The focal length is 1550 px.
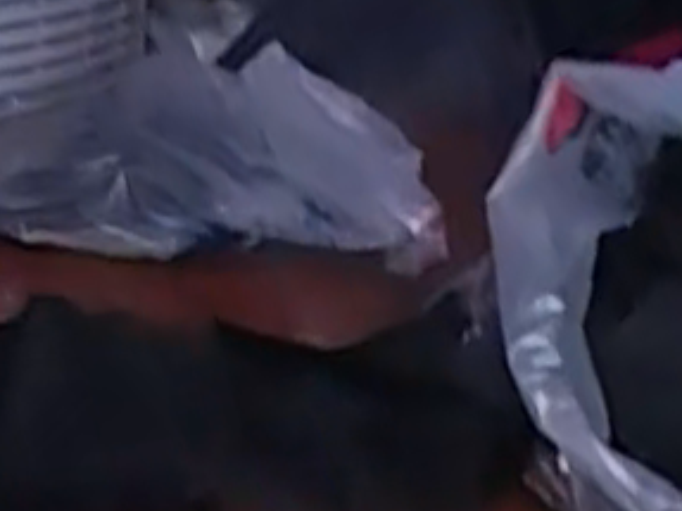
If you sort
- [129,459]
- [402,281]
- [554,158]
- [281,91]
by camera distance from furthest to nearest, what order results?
[281,91], [402,281], [554,158], [129,459]

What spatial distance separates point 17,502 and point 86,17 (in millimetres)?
1840

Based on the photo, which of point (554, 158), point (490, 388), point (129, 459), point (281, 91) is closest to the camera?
point (129, 459)

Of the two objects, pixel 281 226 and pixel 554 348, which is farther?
pixel 281 226

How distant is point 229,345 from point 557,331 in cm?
15.6

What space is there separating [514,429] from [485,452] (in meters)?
0.024

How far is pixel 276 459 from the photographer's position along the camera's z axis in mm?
668

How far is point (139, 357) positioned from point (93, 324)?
0.026 metres

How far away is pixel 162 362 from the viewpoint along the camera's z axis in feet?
2.169

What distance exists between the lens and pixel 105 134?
1.039 meters

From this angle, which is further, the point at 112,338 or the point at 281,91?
the point at 281,91

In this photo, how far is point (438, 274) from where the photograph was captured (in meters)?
0.940

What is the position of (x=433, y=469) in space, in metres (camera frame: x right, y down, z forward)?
(0.043, 0.099, 0.715)

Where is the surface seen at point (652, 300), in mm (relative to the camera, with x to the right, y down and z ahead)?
(139, 21, 701)

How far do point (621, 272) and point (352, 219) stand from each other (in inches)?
10.01

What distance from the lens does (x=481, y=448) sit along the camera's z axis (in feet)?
2.419

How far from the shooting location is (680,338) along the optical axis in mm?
716

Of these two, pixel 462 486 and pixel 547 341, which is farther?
pixel 462 486

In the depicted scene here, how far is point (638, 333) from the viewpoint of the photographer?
0.711m

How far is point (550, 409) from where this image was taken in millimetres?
630

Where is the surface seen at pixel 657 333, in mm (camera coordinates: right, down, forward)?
(143, 36, 710)

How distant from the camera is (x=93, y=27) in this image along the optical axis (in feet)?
7.856

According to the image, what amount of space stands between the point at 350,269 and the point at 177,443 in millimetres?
319
